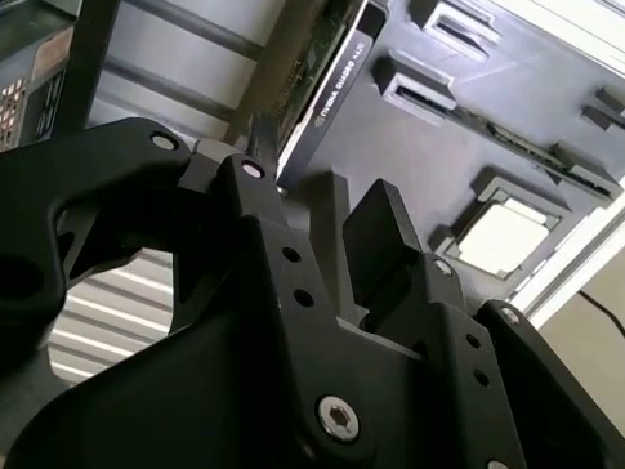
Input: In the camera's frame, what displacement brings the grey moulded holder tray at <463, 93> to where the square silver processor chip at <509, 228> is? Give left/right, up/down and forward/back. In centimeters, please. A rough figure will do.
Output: 4 cm to the right, 7 cm down, 3 cm forward
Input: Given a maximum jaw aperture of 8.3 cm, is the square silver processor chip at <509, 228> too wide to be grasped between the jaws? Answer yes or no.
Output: No
